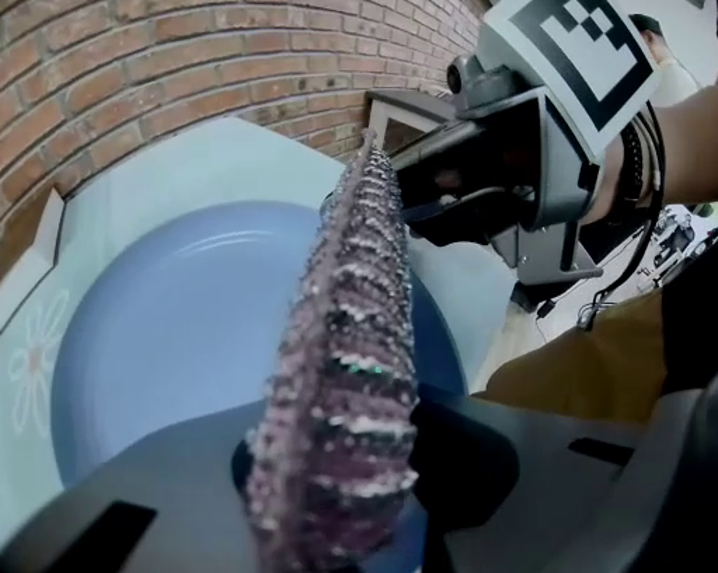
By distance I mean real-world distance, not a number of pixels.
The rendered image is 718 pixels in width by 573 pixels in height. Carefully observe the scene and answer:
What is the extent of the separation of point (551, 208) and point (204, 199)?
0.299m

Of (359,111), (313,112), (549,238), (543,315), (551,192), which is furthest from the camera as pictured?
(543,315)

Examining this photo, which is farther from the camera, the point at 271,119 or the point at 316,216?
the point at 271,119

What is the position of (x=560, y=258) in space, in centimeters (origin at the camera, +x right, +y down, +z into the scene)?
(11.6, -1.5, 9.3)

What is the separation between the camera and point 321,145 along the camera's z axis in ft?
2.139

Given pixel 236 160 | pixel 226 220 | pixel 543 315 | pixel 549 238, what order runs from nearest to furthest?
1. pixel 549 238
2. pixel 226 220
3. pixel 236 160
4. pixel 543 315

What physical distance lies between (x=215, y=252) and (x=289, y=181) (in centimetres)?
13.1

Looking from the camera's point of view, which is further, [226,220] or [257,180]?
[257,180]

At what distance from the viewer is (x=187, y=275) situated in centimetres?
13.9

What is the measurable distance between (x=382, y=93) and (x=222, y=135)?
635mm

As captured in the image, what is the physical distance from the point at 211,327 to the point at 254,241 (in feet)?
0.234

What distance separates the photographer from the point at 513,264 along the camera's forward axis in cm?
11.1

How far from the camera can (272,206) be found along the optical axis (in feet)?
0.488

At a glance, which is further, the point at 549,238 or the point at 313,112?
the point at 313,112

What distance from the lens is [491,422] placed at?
0.055 meters

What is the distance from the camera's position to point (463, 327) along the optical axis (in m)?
0.155

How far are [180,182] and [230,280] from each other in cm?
20.7

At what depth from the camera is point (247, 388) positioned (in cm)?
11.4

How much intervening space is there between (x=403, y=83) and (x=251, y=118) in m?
0.729

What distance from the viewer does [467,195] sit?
9.0 centimetres

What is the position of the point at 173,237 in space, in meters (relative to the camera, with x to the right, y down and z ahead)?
(-0.147, -0.037, 0.135)

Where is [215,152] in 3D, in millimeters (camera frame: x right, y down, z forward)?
(-228, -209, 262)

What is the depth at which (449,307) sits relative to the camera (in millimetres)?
162
